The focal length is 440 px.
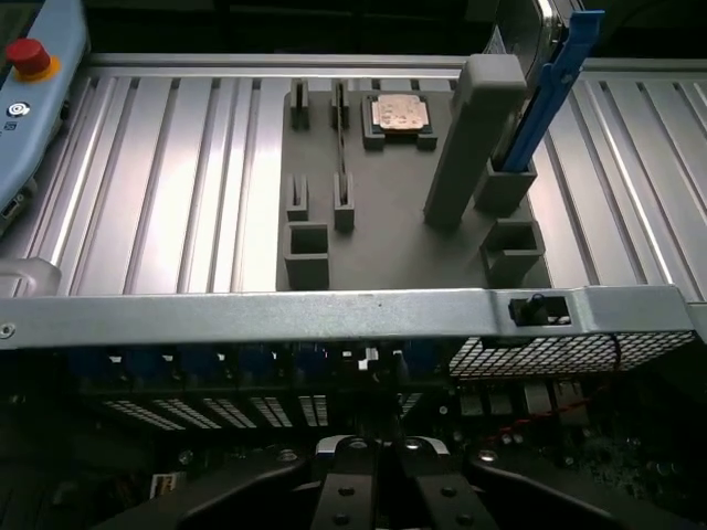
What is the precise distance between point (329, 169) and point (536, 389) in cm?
23.9

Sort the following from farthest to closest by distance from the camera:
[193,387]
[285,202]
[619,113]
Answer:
1. [619,113]
2. [285,202]
3. [193,387]

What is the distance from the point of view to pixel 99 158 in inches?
15.00

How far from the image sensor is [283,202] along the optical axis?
1.183ft

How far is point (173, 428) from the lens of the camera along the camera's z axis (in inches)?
9.45

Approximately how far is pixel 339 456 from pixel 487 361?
0.436 ft

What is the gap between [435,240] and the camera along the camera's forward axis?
0.350 m

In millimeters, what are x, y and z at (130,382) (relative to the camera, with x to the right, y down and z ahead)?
(-84, 43, 165)

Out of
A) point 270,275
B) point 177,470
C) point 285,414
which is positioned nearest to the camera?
point 285,414

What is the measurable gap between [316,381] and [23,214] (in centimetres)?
32.3

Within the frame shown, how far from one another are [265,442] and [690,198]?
0.409 metres

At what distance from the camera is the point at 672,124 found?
427 mm

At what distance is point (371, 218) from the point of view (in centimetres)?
35.8

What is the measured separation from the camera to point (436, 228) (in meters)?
0.355

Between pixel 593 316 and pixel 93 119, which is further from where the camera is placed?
pixel 93 119

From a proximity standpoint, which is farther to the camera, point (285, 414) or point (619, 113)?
point (619, 113)

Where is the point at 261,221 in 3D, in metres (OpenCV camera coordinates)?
(-0.075, -0.040, 0.357)

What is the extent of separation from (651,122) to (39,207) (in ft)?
1.863

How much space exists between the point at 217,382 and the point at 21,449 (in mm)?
66

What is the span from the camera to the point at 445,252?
345 mm

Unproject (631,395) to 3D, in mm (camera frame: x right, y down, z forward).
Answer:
(172, 77, 265)

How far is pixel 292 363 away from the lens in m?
0.167

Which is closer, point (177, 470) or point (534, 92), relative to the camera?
point (177, 470)
